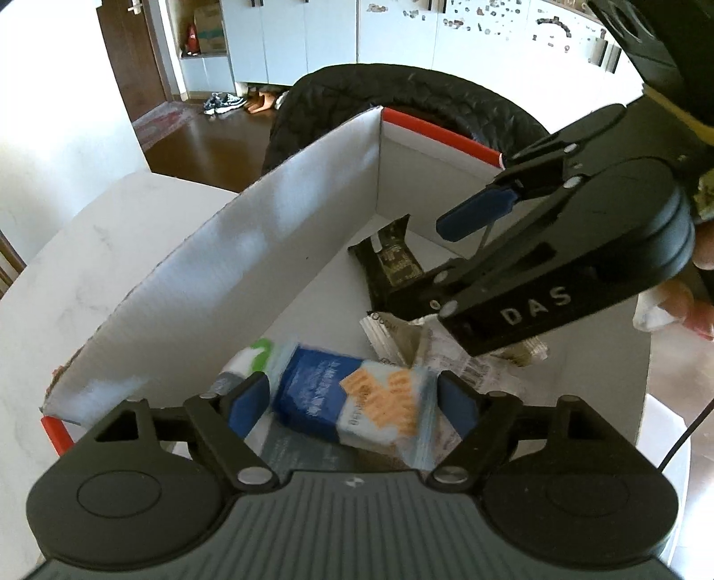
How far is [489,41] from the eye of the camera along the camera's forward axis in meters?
1.085

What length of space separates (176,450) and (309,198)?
0.609ft

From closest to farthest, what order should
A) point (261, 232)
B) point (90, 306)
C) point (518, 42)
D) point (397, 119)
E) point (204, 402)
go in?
point (204, 402) → point (261, 232) → point (397, 119) → point (90, 306) → point (518, 42)

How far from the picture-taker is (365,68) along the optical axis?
455mm

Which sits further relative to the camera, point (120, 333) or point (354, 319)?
point (354, 319)

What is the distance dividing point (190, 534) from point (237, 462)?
0.024m

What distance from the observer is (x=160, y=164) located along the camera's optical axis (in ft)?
5.526

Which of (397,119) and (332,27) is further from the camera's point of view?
(332,27)

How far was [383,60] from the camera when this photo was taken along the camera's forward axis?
4.609 ft

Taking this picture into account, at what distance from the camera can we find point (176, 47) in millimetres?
1781

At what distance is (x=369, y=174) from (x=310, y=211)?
0.070 m

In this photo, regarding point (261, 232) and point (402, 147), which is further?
point (402, 147)

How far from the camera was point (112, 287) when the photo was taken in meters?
0.259

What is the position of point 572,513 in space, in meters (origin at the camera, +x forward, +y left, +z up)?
(0.041, -0.039, -0.038)

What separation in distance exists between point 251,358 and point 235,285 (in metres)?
0.044

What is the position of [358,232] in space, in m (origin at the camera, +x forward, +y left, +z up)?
(0.287, -0.003, 0.058)

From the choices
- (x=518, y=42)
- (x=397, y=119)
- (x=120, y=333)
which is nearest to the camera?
(x=120, y=333)

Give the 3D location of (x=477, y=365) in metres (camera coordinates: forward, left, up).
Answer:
(0.168, -0.066, -0.035)

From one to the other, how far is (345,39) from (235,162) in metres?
0.906

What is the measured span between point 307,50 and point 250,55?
464 mm

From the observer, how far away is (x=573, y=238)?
0.232 ft

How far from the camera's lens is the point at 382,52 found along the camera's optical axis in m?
1.371

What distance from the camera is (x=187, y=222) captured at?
12.00 inches
